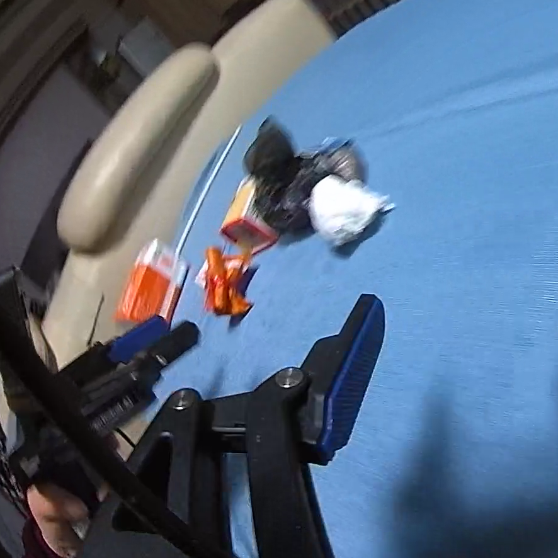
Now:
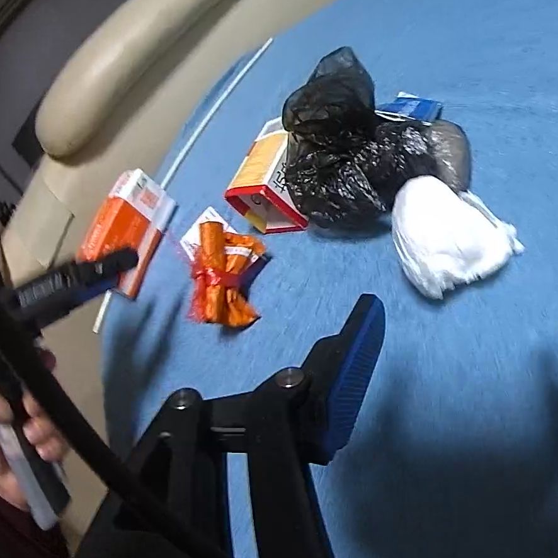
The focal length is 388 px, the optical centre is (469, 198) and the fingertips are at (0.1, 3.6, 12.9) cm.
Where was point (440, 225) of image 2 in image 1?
[334, 201]
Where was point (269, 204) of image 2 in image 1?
[251, 234]
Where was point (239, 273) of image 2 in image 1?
[235, 278]
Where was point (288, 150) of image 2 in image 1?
[255, 192]
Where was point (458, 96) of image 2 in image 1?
[363, 130]
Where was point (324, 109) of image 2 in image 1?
[267, 158]
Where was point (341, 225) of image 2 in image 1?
[293, 228]
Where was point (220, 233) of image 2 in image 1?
[220, 256]
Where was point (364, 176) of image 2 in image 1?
[299, 192]
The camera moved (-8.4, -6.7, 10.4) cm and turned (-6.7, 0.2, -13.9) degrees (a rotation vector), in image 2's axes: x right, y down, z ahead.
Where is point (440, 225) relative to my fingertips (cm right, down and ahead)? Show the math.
Match in image 1: (334, 201)
Lens distortion: small
With the camera's turn undone = (334, 201) rotated by (6.7, -0.2, 13.9) degrees = (340, 123)
Disparity in y = 123 - 225 = -102 px
Pixels from centre = 123 - 198 = -75 px
Depth = (focal length * move down - pixels from centre * move ahead) / disparity = (388 * (-6.7) - (-75) * 10.4) / (-102) = (-2599.6 - (-780)) / (-102) = -1819.6 / (-102) = 17.8 cm
Right of the camera = (x - centre x) * depth / focal length = (440 - 469) * 17.8 / 388 = -1.3 cm
Down from the camera = (y - centre y) * depth / focal length = (225 - 198) * 17.8 / 388 = 1.2 cm
From the fingertips = (right, down, depth) - fingertips = (-1.3, 1.2, 17.8) - (0.1, 3.6, 12.9) = (-1.4, -2.4, 4.9) cm
Would the fingertips close on that exact spot? no
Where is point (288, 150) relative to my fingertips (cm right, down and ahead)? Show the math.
Match in image 1: (255, 192)
Lens distortion: too large to triangulate
Depth by eye ~ 23.8 cm
Right of the camera ~ -12.2 cm
Down from the camera ~ -3.2 cm
From the fingertips = (right, down, depth) - fingertips = (-12.2, -3.2, 23.8) - (0.1, 3.6, 12.9) = (-12.3, -6.8, 10.9) cm
Would the fingertips close on that exact spot? no
